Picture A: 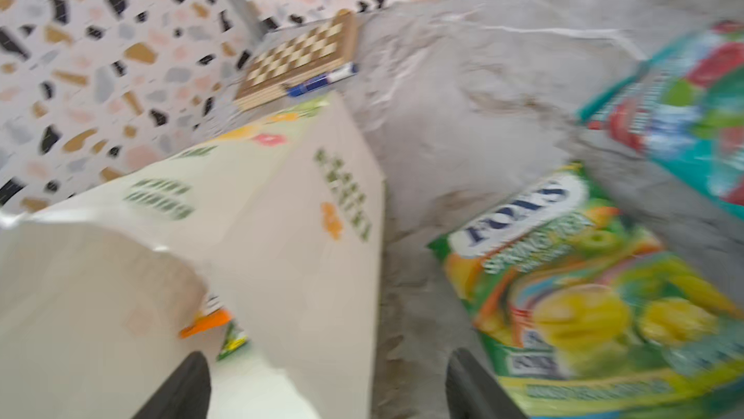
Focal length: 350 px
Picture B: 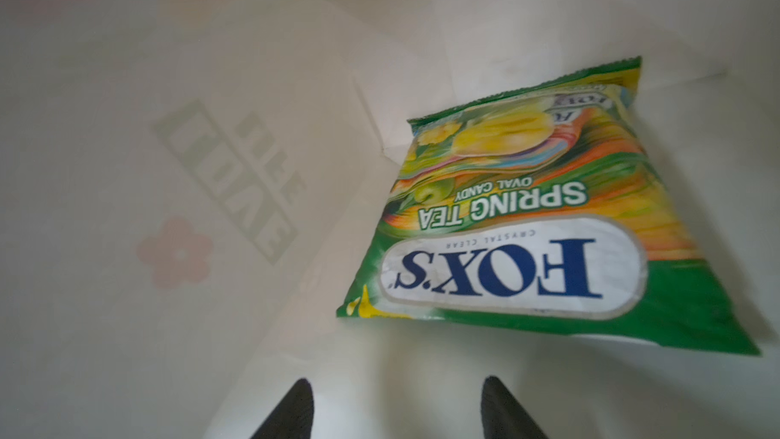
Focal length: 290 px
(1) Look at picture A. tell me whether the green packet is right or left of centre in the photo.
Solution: right
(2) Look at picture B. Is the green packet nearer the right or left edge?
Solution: right
